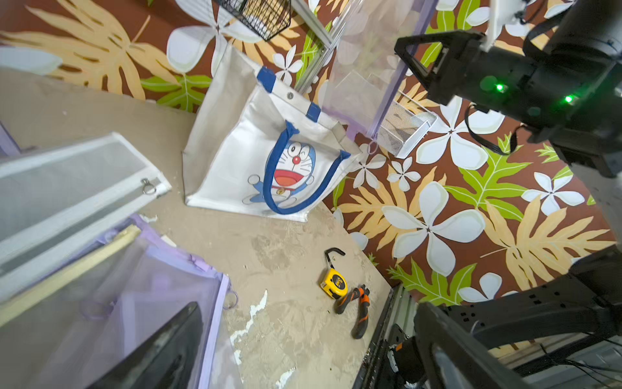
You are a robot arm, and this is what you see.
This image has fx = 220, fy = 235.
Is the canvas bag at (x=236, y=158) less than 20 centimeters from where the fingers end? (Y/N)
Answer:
N.
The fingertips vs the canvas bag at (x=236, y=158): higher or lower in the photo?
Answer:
Lower.
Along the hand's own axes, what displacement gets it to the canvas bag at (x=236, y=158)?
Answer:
12.6 centimeters to the left / 3.2 centimeters down / 29.6 centimeters forward.
